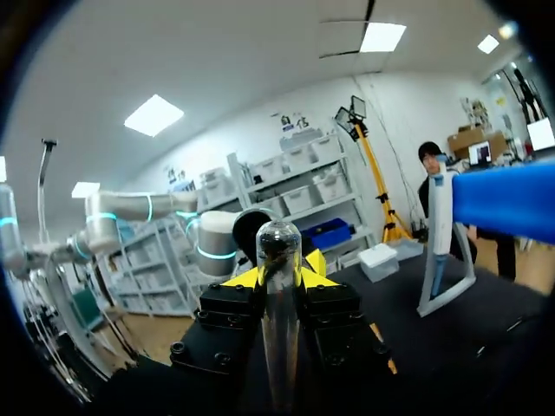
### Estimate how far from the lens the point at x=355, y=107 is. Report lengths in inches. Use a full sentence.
The distance between the lens and the point at x=355, y=107 is 57.2in.

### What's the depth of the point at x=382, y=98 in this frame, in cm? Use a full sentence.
From the lens, the point at x=382, y=98 is about 215.9cm away.

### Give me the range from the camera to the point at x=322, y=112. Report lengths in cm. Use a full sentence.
Relative to the camera, the point at x=322, y=112 sits at a depth of 229.1cm.

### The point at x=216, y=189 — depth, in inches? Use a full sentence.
The distance from the camera to the point at x=216, y=189 is 79.6in.

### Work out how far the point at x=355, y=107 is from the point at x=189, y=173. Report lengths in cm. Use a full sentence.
The point at x=189, y=173 lies at a distance from the point at x=355, y=107 of about 242.1cm.

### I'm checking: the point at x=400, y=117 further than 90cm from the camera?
yep

